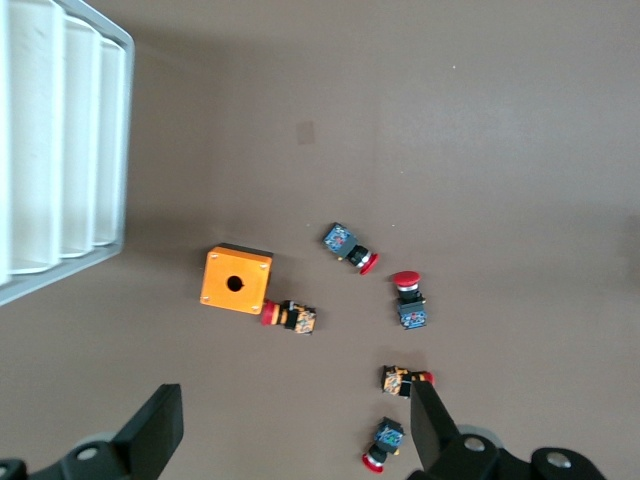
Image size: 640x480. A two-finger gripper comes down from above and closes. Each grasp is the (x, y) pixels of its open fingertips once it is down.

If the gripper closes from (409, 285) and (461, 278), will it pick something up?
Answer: No

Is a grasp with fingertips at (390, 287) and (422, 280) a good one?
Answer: Yes

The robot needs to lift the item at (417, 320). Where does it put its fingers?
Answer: [[389, 302], [429, 295]]

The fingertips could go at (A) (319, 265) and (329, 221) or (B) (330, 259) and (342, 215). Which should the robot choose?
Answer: B

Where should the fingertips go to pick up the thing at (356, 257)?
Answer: [[337, 262], [362, 233]]

